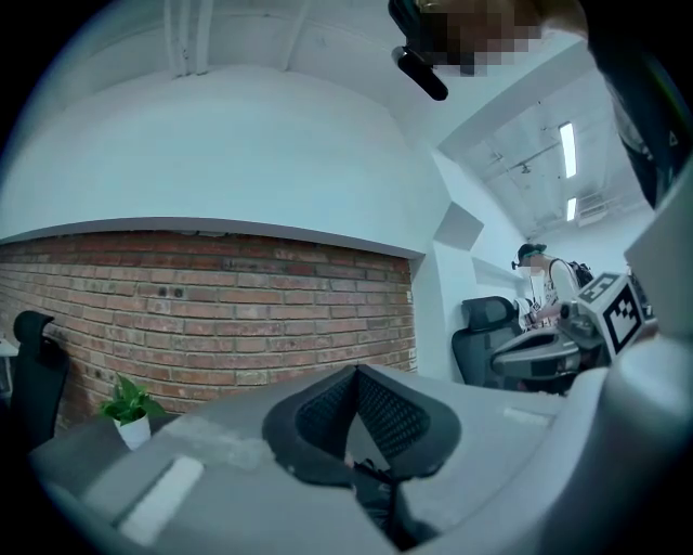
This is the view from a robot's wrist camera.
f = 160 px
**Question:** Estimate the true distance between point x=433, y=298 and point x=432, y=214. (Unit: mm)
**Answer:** Around 425 millimetres, point to point.

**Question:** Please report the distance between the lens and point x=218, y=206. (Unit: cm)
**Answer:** Depth: 41.6 centimetres.

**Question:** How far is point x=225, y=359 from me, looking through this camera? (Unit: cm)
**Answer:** 44.3 centimetres from the camera.

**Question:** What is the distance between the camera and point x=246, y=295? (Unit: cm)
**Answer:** That's 52.4 centimetres.

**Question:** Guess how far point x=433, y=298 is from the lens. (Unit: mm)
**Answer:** The depth is 731 millimetres.

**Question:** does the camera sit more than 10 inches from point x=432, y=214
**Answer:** Yes.

